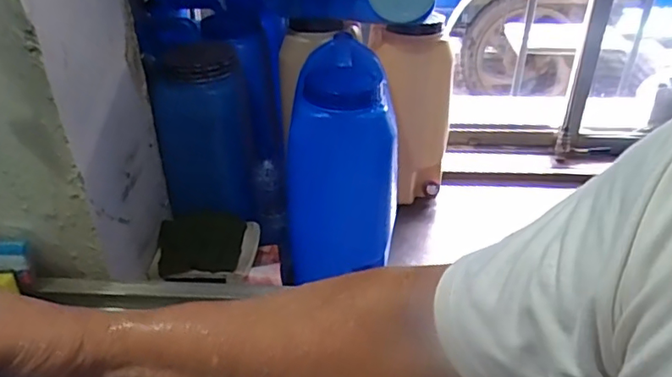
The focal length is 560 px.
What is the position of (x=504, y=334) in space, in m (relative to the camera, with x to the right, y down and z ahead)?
(0.085, 0.073, 0.280)

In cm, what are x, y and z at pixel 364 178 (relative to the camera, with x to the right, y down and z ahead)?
(4.8, -1.7, 94.5)

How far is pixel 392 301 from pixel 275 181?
0.73m

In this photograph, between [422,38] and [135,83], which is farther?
[422,38]

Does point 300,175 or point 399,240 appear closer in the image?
point 300,175

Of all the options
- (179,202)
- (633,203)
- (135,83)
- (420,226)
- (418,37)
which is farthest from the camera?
(420,226)

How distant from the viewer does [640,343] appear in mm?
212

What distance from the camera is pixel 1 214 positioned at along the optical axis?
0.74m

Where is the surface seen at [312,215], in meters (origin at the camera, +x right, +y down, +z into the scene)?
(-0.041, 0.047, 0.993)

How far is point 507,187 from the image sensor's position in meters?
1.42

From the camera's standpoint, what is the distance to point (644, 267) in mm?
209

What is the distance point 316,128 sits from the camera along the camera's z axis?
0.87 meters

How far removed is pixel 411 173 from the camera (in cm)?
133.2

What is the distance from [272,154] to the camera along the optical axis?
3.593ft

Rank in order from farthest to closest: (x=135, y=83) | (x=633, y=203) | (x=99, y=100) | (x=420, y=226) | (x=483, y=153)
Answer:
1. (x=483, y=153)
2. (x=420, y=226)
3. (x=135, y=83)
4. (x=99, y=100)
5. (x=633, y=203)

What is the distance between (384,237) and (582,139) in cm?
86.1

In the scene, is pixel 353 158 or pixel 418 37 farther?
pixel 418 37

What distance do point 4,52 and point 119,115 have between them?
21.1 cm

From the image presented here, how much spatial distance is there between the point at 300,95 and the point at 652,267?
686 millimetres

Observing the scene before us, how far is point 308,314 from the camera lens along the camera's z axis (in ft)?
1.18

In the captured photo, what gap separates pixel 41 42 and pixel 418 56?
763mm

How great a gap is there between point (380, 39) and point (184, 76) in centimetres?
49.0

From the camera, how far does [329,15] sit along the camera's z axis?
3.670 feet
